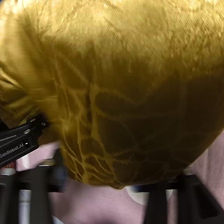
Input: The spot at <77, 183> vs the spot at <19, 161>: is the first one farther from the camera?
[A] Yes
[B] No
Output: B
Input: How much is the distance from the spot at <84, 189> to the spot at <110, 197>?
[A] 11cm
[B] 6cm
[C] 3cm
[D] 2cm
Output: B
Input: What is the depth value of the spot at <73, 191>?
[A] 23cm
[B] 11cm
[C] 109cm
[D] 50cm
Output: A
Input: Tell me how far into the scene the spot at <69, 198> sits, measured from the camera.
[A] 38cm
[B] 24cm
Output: B
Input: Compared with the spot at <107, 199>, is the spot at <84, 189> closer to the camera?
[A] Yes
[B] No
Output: B
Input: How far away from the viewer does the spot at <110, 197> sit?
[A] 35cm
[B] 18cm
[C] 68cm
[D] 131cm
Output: B
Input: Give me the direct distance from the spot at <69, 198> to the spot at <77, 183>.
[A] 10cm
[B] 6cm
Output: B
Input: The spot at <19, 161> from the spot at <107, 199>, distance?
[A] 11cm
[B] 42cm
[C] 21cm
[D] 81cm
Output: B
